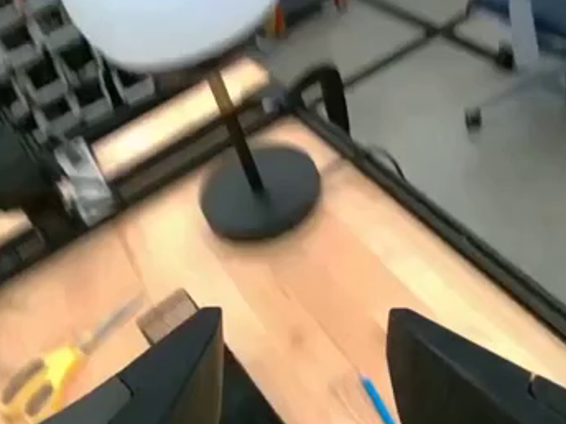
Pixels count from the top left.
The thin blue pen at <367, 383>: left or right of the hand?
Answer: right
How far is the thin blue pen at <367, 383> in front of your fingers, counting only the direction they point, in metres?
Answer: 0.313
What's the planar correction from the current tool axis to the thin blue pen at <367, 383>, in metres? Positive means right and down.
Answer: 0.096, 0.241
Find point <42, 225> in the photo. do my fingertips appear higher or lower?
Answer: lower
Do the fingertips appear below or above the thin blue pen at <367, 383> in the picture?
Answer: above
